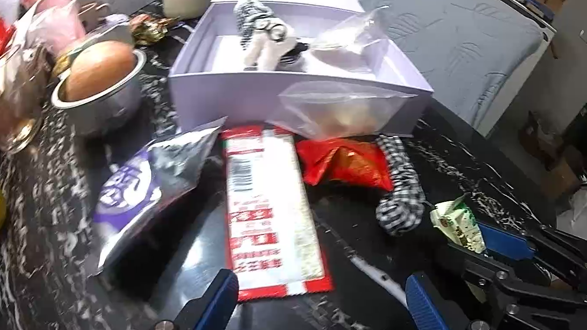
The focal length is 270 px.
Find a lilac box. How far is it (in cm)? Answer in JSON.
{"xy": [211, 85], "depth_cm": 17.0}
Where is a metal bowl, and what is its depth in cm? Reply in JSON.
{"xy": [105, 111], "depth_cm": 15.7}
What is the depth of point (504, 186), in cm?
25.4
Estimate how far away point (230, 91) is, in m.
0.178
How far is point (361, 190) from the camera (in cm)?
20.5
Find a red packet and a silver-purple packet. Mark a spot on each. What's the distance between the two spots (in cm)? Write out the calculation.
Red packet: at (273, 240), depth ~ 15.8 cm
Silver-purple packet: at (165, 169), depth ~ 14.0 cm
Difference in the image plane ~ 7.7 cm
Depth difference = 15.8 - 14.0 = 1.8 cm
Distance = sqrt(difference in the image plane**2 + depth difference**2) = sqrt(7.7**2 + 1.8**2) = 7.9 cm
